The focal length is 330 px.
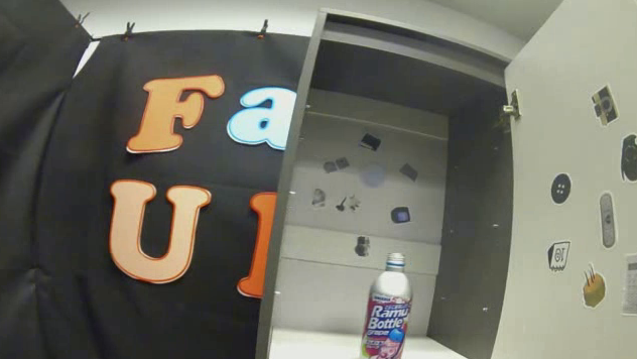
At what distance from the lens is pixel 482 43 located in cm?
138.6

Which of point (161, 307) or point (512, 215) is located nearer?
point (512, 215)

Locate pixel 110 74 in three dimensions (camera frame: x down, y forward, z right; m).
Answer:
(-0.465, 0.923, -0.728)

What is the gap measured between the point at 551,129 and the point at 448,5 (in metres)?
1.50

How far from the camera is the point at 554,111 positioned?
1.207 ft

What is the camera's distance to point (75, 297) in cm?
71.4

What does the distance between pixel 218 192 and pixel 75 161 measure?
524 mm

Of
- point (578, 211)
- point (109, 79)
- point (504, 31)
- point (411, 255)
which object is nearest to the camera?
point (578, 211)

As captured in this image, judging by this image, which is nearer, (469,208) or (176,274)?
(469,208)

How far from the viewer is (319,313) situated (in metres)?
0.63

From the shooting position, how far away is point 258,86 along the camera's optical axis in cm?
96.5

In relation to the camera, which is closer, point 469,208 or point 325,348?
point 325,348

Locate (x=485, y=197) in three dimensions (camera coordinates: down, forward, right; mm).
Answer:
(27, 546, 311)

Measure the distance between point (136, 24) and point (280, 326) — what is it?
1333 millimetres

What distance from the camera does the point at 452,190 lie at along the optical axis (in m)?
0.69

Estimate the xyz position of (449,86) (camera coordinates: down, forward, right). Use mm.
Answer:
(-223, 592, 257)

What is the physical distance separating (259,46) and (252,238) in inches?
28.57

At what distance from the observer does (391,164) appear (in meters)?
0.74

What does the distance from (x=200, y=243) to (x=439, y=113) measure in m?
0.73

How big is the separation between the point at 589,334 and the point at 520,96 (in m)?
0.43

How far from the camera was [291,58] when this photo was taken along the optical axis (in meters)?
1.01

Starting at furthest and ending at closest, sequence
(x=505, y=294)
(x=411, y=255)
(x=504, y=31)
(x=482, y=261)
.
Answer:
(x=504, y=31)
(x=411, y=255)
(x=482, y=261)
(x=505, y=294)

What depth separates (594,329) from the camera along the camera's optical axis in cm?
21.4
